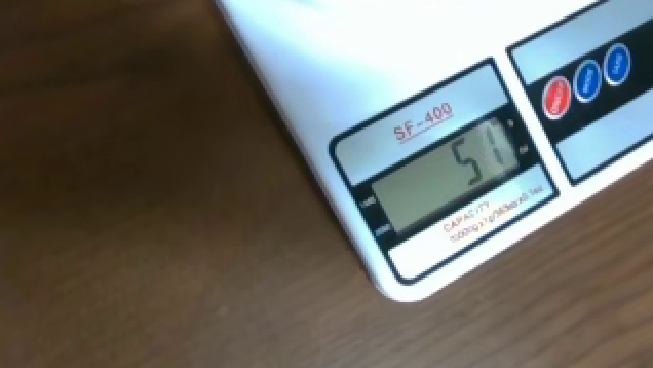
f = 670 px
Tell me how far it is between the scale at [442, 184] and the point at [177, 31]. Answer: Roughly 4.1 inches.
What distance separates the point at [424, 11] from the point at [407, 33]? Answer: Roughly 0.4 inches.
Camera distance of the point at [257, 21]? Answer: Roughly 8.8 inches.
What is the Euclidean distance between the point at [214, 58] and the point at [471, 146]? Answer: Roughly 3.7 inches.
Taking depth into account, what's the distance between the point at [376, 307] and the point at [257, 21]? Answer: Roughly 4.1 inches.
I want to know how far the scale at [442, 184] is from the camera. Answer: Roughly 8.8 inches.
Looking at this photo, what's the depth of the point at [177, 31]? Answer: Roughly 9.6 inches.
